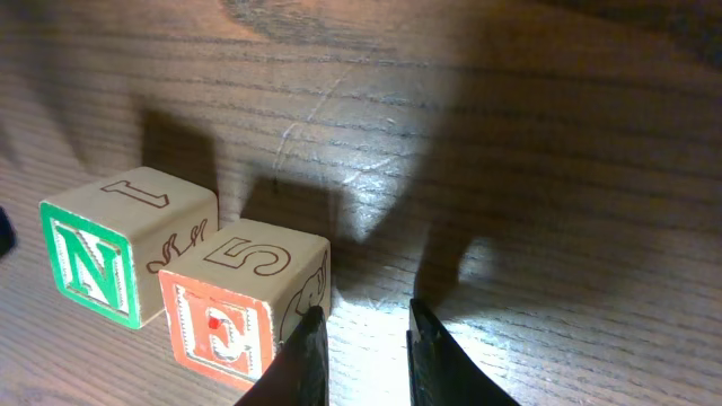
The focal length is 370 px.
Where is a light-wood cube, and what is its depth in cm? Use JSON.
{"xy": [124, 223], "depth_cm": 8.6}
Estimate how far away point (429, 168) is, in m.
0.084
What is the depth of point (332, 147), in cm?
9.0
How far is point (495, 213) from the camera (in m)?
0.082
